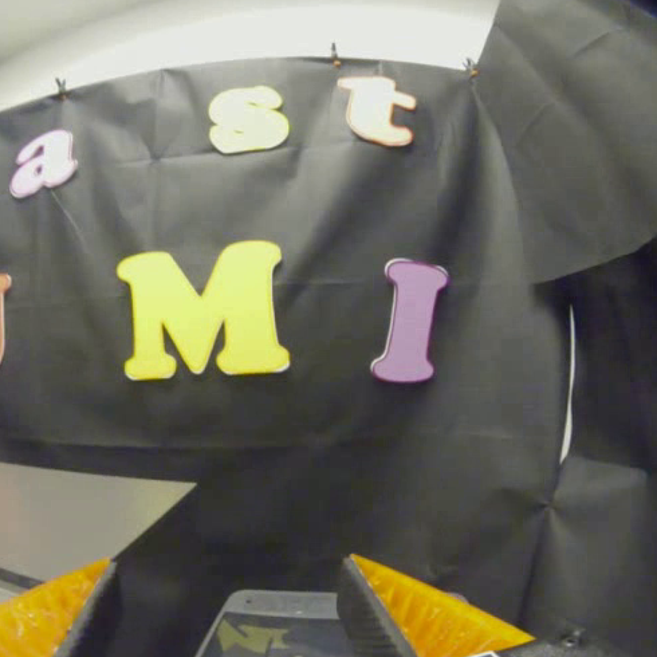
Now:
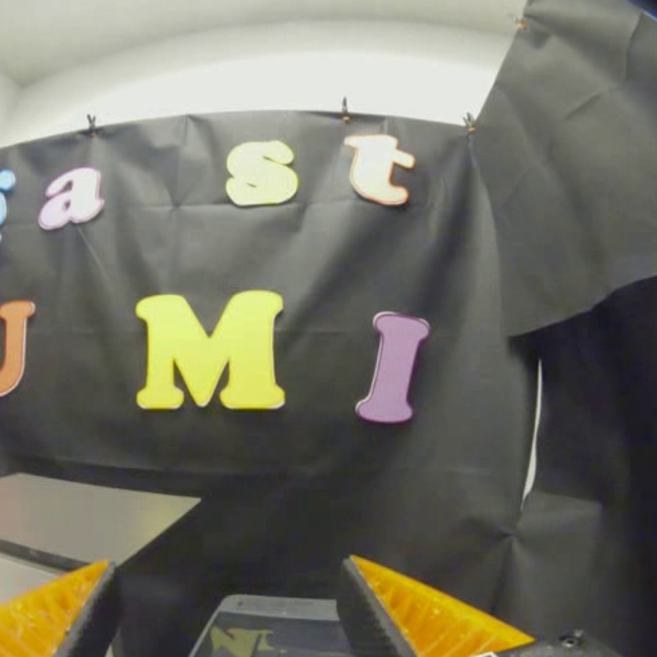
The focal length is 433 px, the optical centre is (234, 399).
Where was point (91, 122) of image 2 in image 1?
[61, 86]
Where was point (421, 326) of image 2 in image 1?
[439, 274]
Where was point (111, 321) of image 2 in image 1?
[93, 287]
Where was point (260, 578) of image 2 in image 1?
[275, 560]
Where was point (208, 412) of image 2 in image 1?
[205, 380]
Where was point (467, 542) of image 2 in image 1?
[499, 516]
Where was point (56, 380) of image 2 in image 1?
[39, 355]
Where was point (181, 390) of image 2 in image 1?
[173, 357]
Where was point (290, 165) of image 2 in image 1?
[279, 110]
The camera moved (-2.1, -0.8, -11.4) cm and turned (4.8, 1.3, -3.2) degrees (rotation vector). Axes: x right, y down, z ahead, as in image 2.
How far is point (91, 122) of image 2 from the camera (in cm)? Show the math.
Same point in image 1: (61, 86)
Lens distortion: too large to triangulate
Estimated depth ~ 104.5 cm
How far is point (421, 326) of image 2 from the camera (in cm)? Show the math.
Same point in image 1: (439, 274)
Lens distortion: too large to triangulate
Estimated depth ~ 96.5 cm
